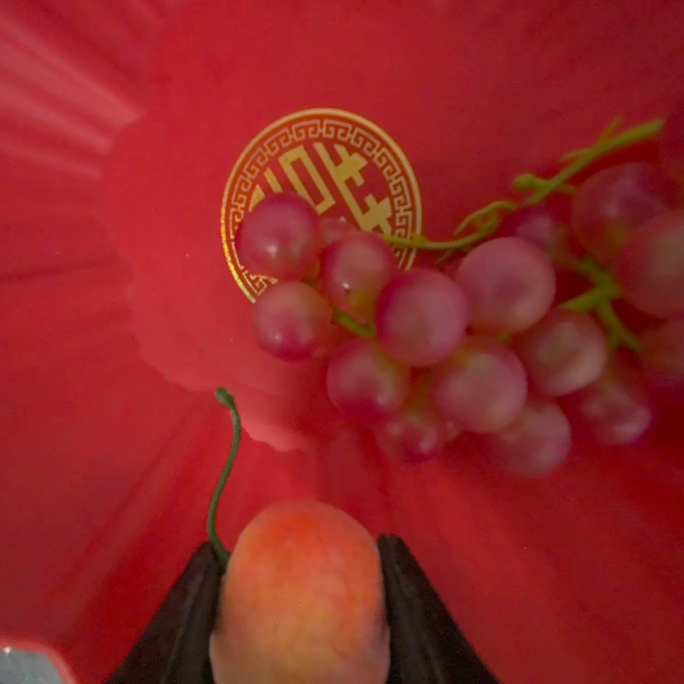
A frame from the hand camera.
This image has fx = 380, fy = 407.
Along the gripper's pointing direction, how far is the fingertip plane from the fruit bowl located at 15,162 in cm? A rough figure will do. Use a full sentence.
Answer: In the gripper's forward direction, the gap from the tips to the fruit bowl measures 5 centimetres.
Ignoring left-right and up-down, how far ahead of the fingers along the gripper's axis is the gold emblem in cm? A rough figure will do. Use a full sentence.
Answer: Along where the gripper points, the separation between its tips and the gold emblem is 6 centimetres.
sideways and vertical correction to aim the gripper at the fruit bowl in cm? A rough figure will do. Use a full sentence.
Answer: For the TCP to aim directly at the fruit bowl, the required in-plane correction is 8 centimetres left and 8 centimetres up.
Give the depth of the peach located at 300,623 relative to the camera. [cm] A rough figure will do. Use a full sentence.
Answer: In camera coordinates, the peach located at 300,623 has a depth of 7 centimetres.
what's the in-plane offset to the gold emblem from the tool tip's line
[cm] A rough figure will do. Use a full sentence.
Answer: For the TCP to aim directly at the gold emblem, the required in-plane correction is 1 centimetre right and 8 centimetres up.
